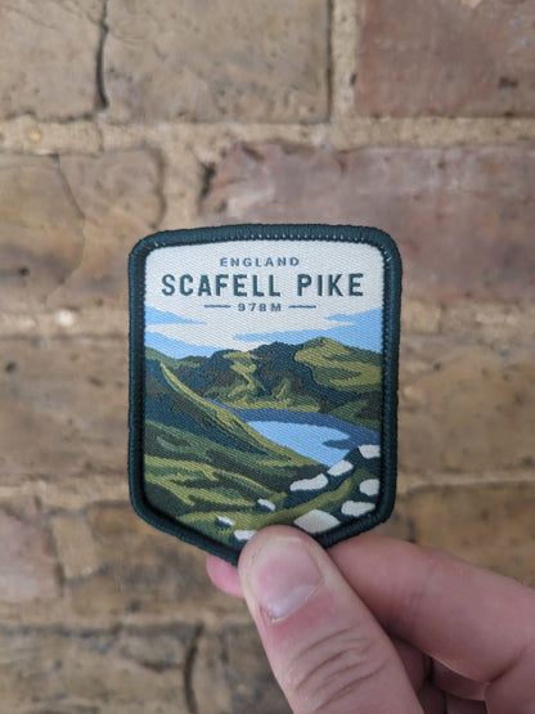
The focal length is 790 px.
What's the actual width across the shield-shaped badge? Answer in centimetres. I'd put it at 6.1 cm.
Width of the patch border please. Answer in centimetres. roughly 6.3 cm
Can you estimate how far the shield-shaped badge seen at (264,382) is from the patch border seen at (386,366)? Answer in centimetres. About 2.8 cm, straight-line.
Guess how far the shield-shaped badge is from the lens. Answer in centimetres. The shield-shaped badge sits about 17.9 cm away.
